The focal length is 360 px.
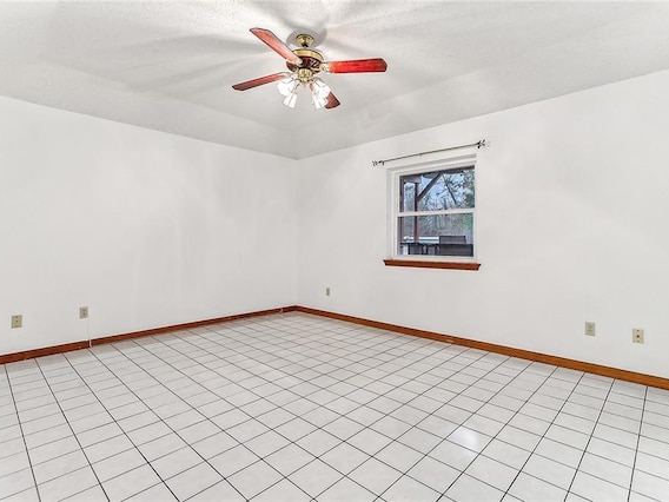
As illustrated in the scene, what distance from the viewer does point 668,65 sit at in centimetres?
243

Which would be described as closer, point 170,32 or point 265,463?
point 265,463

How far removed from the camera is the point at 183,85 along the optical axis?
3.26 meters

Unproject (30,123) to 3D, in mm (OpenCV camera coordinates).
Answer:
(-2690, -1132, 3277)

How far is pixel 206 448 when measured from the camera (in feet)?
6.13

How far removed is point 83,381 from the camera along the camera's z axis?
9.08 feet

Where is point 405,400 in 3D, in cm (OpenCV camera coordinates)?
(48, 100, 239)

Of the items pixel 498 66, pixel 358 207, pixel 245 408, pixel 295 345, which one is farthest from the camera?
pixel 358 207

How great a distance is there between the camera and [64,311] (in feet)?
11.5

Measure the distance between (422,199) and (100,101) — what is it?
336 centimetres

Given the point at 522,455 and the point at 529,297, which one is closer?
the point at 522,455

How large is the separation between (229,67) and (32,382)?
9.29 ft

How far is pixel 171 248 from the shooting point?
4.20 metres

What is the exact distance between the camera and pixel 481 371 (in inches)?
113

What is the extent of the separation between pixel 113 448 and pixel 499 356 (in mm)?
2991

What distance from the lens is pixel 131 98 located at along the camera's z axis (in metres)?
3.44

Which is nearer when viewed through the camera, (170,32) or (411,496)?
(411,496)

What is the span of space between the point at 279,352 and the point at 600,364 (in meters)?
2.71

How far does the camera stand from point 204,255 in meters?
4.48

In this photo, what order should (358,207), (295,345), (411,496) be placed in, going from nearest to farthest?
(411,496)
(295,345)
(358,207)

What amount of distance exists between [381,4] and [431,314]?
2.86 m

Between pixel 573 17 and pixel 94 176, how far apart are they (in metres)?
4.19

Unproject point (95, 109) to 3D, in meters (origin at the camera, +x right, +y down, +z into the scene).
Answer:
(-2.26, -1.35, 3.50)
